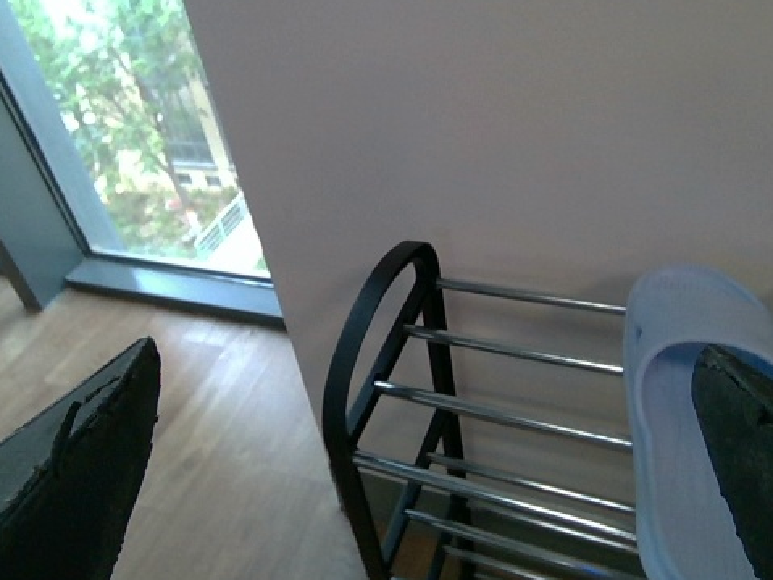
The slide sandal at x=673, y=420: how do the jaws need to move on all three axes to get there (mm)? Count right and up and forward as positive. [+167, -221, +190]
